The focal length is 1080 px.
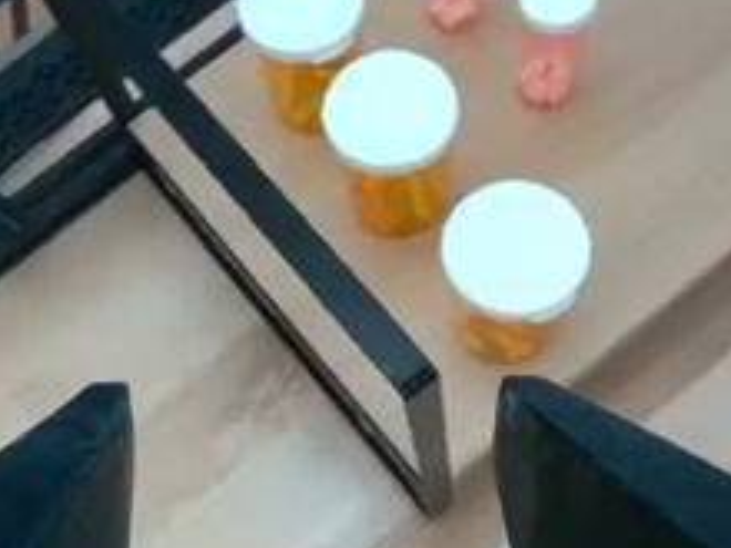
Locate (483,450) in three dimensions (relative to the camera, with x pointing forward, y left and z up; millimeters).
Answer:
(392, -40, -62)

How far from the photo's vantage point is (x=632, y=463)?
0.087 meters

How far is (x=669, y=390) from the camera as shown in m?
0.440

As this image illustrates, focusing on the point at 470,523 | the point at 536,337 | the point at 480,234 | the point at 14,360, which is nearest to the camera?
the point at 480,234

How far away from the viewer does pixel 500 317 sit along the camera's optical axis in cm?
34.2

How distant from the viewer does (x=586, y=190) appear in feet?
1.391

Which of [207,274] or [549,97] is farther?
[207,274]

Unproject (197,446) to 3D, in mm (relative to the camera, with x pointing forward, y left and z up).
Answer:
(440, 70, -71)

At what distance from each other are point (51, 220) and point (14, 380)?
7.4cm

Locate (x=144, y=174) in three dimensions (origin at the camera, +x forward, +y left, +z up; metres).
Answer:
(0.487, 0.103, 0.046)

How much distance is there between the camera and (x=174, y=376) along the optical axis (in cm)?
45.2

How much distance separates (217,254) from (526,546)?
37.4 cm

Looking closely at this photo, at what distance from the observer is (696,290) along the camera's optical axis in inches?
17.89

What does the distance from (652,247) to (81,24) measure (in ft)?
0.733

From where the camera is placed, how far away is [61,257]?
47.5 cm

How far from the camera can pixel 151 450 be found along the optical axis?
1.446 feet

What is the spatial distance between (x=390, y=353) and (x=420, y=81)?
0.444ft

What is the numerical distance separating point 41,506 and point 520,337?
1.028ft

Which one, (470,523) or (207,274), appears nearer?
(470,523)

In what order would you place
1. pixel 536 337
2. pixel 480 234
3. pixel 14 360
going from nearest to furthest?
1. pixel 480 234
2. pixel 536 337
3. pixel 14 360

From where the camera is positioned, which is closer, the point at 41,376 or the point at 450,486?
the point at 450,486

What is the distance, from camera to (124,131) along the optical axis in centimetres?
45.6

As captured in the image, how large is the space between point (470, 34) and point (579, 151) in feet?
0.225
